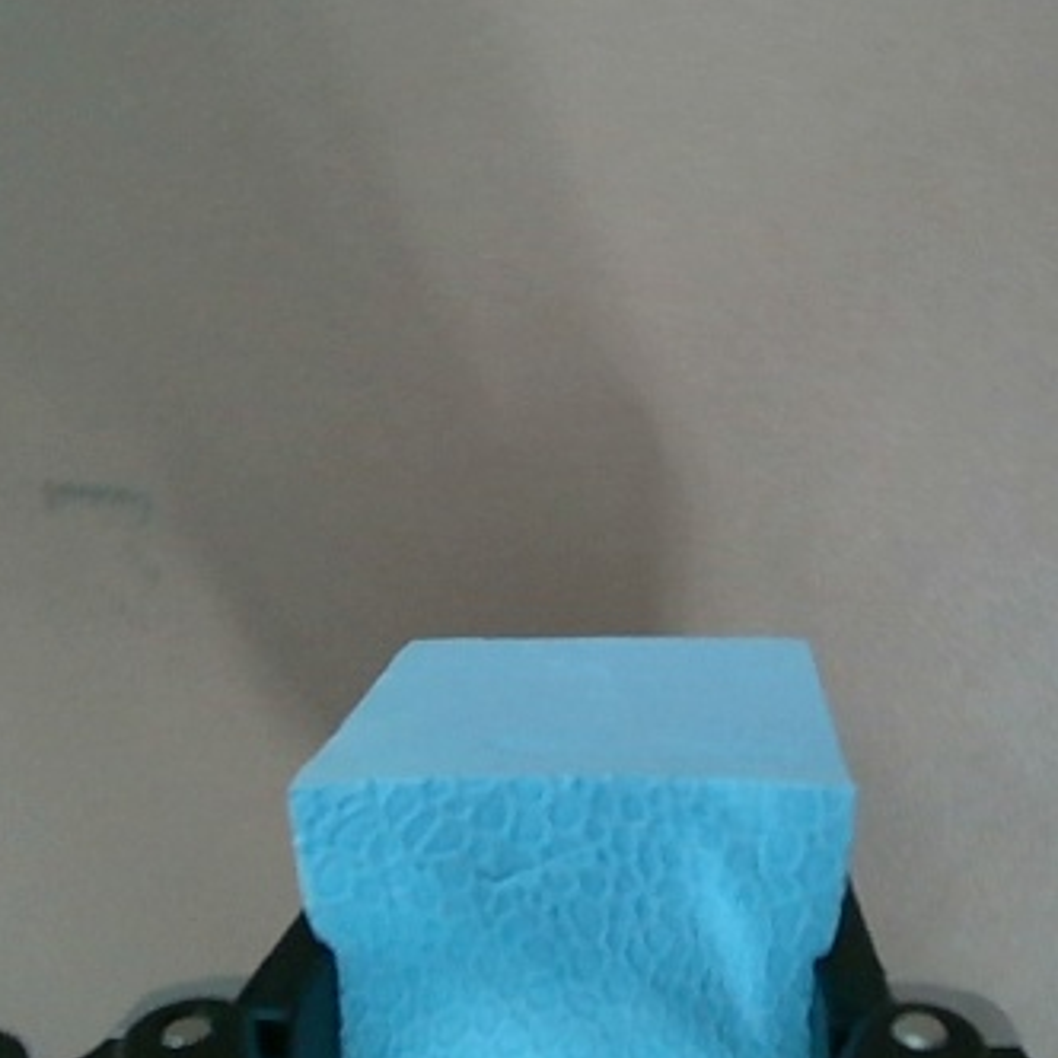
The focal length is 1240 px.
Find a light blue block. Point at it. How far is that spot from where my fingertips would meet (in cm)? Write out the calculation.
Where the fingertips would meet: at (589, 965), depth ≈ 16.4 cm
Light blue block: at (575, 842), depth ≈ 12.7 cm
Ahead = object depth − fingertip depth = 12.7 − 16.4 = -3.7 cm
Right of the fingertips ≈ 0.1 cm
Down from the fingertips ≈ -2.7 cm
Distance = √(ahead² + right² + down²) = √((-3.7)² + 0.1² + (-2.7)²) = 4.6 cm
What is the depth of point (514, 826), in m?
0.13
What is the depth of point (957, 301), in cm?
22.0
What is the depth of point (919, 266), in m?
0.22
